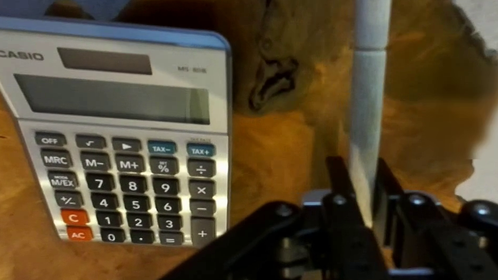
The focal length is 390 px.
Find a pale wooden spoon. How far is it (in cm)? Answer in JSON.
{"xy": [374, 55], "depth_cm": 13.3}
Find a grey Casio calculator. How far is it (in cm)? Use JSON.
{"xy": [124, 129], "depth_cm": 18.3}
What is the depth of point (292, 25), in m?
0.150
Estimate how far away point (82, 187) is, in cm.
20.5
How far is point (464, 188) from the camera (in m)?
0.235
